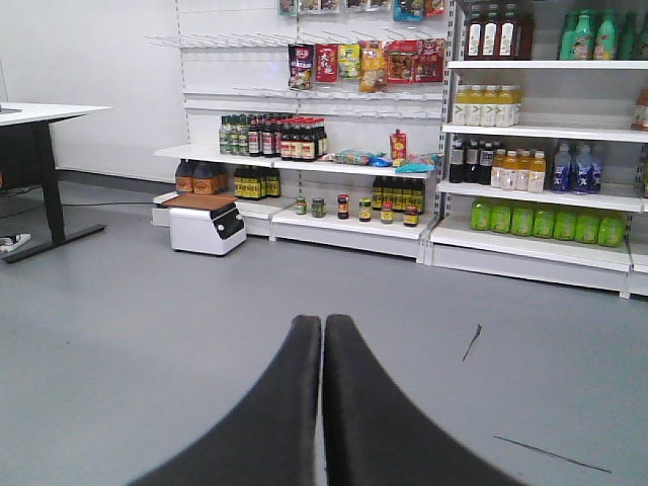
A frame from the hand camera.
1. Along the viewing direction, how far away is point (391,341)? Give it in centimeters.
~189.8 centimeters
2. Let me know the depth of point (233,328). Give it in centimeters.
~198.8 centimeters
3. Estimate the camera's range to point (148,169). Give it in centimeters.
~385.1 centimeters
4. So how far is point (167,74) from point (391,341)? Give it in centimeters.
~252.4 centimeters
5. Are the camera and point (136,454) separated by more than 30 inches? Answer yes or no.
Yes
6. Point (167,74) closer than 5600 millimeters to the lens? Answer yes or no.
Yes
